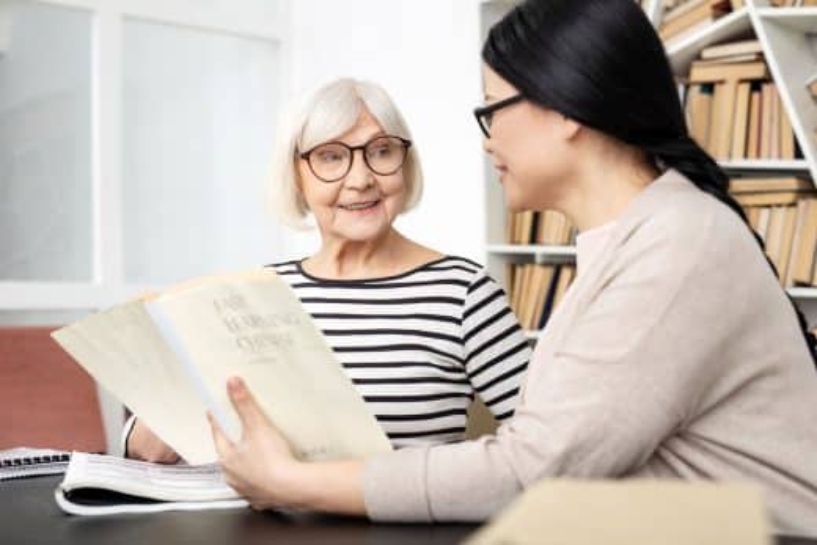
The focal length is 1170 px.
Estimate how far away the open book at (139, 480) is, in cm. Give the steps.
Edges: (54, 498), (244, 499)
Physical span ≈ 21.8 cm
Apparent span = sqrt((244 - 54)^2 + (499 - 498)^2) = 190 px
Depth = focal length * physical span / apparent span = 1170 * 21.8 / 190 = 134.2 cm
